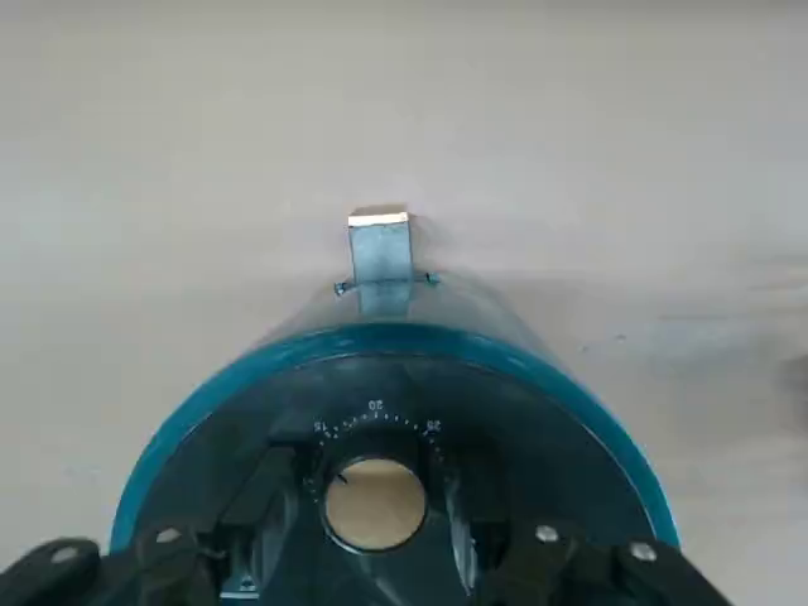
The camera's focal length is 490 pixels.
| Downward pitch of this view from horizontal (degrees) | 83° |
